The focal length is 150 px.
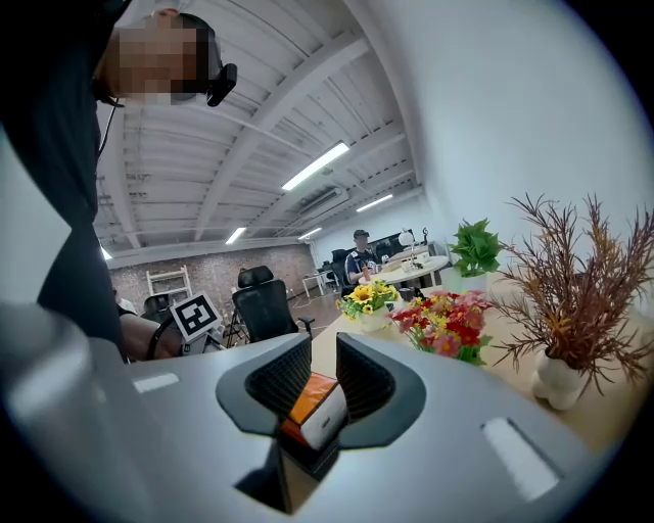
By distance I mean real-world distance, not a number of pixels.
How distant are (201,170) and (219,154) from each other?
0.45 meters

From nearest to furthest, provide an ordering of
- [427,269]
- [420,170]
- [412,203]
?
[427,269], [420,170], [412,203]

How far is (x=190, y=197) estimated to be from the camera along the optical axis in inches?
94.70

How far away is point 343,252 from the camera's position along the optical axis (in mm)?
2662

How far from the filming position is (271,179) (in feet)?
9.87

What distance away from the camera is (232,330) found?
2156mm

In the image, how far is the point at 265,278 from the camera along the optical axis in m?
1.49

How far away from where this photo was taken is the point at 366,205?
201.27 inches

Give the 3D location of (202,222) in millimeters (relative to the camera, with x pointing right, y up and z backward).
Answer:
(-2988, 874, -3062)

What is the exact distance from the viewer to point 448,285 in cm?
48.6

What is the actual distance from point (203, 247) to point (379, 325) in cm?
535.4

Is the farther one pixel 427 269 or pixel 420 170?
pixel 420 170

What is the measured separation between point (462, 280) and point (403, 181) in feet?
18.02

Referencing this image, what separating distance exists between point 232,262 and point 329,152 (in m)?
4.38

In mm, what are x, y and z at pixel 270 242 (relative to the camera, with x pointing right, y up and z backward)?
(-2034, 569, -5295)

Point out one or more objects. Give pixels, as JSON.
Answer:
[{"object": "pack", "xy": [306, 405]}]

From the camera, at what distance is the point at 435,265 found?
1253 millimetres

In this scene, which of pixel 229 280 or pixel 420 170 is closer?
pixel 420 170
